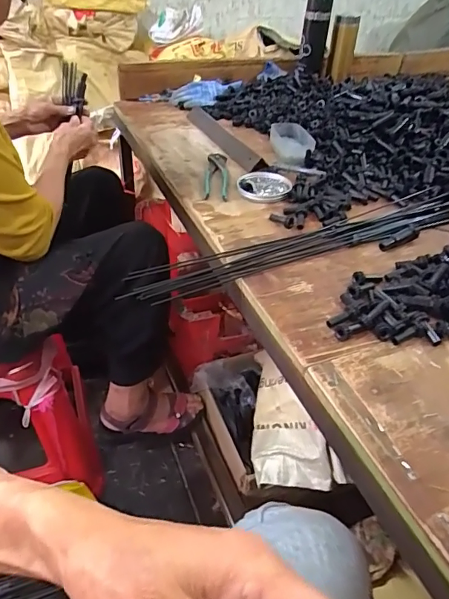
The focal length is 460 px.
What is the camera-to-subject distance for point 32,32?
1867 millimetres

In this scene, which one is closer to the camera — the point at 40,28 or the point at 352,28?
the point at 352,28

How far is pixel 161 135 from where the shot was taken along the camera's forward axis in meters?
0.927

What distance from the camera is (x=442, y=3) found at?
2.206 m

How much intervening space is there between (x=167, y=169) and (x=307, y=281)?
0.367m

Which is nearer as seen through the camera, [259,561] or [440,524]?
[259,561]

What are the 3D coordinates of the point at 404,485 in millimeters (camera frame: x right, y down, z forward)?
(144, 149, 383)

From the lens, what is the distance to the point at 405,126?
2.847 ft

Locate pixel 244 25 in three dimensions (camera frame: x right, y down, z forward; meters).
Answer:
(0.107, -1.461, 2.370)

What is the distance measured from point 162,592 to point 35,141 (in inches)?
70.89

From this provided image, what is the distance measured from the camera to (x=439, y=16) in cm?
223.5

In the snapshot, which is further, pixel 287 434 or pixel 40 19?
pixel 40 19

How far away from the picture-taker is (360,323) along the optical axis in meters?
0.506

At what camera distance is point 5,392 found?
845 millimetres

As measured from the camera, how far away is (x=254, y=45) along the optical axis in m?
1.997

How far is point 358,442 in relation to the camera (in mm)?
411

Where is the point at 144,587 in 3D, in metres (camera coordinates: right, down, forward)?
(-0.031, 0.111, 0.182)

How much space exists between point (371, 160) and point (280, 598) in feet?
2.604

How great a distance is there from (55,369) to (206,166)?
0.493 meters

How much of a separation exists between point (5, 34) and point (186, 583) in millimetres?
2231

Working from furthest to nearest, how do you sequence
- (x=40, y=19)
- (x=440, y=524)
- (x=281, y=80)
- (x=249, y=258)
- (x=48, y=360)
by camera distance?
(x=40, y=19) > (x=281, y=80) > (x=48, y=360) > (x=249, y=258) > (x=440, y=524)

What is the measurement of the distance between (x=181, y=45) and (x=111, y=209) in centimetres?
131.3

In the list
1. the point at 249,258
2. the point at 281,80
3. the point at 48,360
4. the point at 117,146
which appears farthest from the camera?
the point at 117,146
